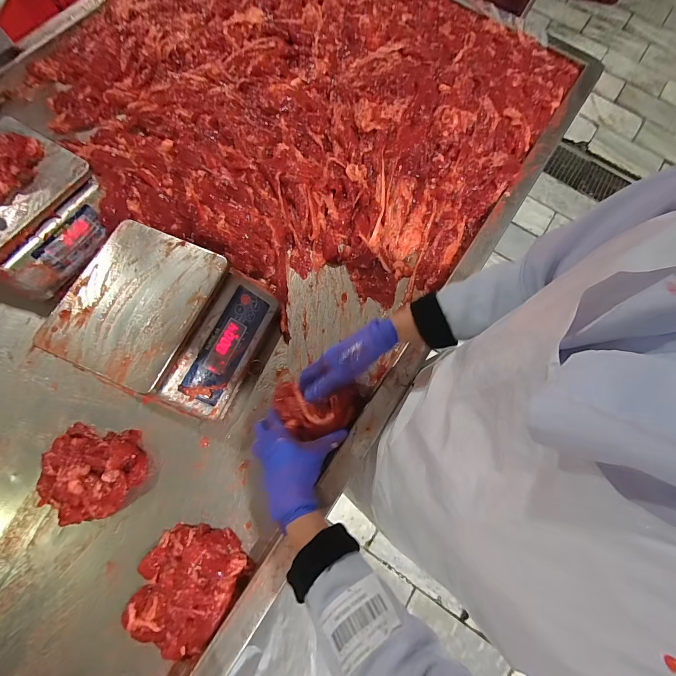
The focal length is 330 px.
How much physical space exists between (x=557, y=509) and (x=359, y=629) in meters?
0.24

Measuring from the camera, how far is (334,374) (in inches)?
17.03

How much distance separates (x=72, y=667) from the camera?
0.43 m

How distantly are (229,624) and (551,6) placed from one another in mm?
3059

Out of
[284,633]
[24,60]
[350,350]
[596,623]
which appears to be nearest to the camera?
[596,623]

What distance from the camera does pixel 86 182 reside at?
1.792ft

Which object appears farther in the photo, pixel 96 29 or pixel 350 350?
pixel 96 29

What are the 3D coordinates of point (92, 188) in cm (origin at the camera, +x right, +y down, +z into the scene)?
(-41.4, -25.3, 55.2)

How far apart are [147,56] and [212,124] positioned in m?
0.27

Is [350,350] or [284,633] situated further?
[284,633]

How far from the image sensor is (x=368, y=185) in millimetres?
642

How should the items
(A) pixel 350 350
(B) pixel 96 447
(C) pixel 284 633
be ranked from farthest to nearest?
(C) pixel 284 633
(B) pixel 96 447
(A) pixel 350 350

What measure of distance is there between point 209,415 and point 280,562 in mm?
223

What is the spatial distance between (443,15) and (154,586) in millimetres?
1194

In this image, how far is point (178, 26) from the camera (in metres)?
0.68

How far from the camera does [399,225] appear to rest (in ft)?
2.07

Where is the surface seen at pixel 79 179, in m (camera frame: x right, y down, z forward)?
(-0.426, -0.261, 0.539)

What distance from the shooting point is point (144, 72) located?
69.6 cm

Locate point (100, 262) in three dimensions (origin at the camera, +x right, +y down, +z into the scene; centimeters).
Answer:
(-35.1, -11.1, 48.4)

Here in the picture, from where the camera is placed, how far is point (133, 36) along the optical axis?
0.70 metres

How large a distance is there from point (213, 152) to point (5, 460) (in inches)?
23.75

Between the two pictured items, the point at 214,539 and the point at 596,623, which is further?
the point at 214,539

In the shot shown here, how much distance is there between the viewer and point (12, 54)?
66.0cm
